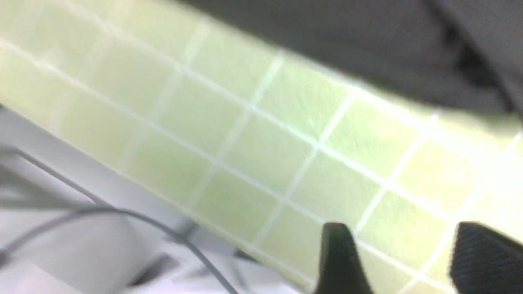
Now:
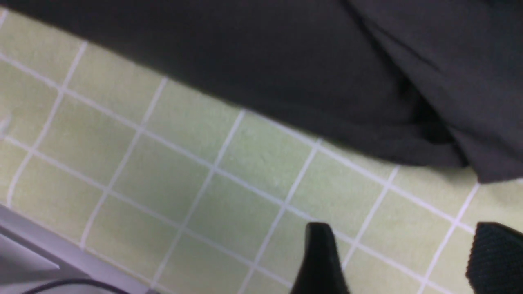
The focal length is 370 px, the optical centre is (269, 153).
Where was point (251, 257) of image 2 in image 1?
[284, 194]
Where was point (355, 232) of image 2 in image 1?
[387, 174]
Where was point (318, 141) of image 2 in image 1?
[358, 82]
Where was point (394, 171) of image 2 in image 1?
[435, 116]
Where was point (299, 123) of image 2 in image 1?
[338, 63]
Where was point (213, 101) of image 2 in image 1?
[251, 38]
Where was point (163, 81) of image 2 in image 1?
[203, 16]
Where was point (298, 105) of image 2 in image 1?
[338, 44]
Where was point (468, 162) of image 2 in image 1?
[513, 108]
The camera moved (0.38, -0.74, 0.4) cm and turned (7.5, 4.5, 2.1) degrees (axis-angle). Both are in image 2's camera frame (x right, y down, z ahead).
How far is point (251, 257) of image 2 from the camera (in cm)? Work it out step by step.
In image 1: (284, 194)
Lens distortion: small
Corrected for the turn = (284, 194) rotated by (-7.5, -4.5, -2.1) degrees = (257, 244)
Parallax in y = 244 - 257 = -13 px
Pixels from centre = 244 - 153 = 91 px
Depth = (focal length * move down - pixels from centre * move ahead) / parallax = (370 * (-0.74) - 91 * 0.4) / (-13) = (-273.8 - 36.4) / (-13) = -310.2 / (-13) = 23.9 cm
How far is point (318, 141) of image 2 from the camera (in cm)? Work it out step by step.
In image 1: (358, 82)
Lens distortion: small
Corrected for the turn = (358, 82) rotated by (-7.5, -4.5, -2.1) degrees = (325, 129)
Parallax in y = 129 - 141 = -12 px
Pixels from centre = 129 - 153 = -24 px
Depth = (focal length * move down - pixels from centre * move ahead) / parallax = (370 * (-0.74) - (-24) * 0.4) / (-12) = (-273.8 - (-9.6)) / (-12) = -264.2 / (-12) = 22.0 cm
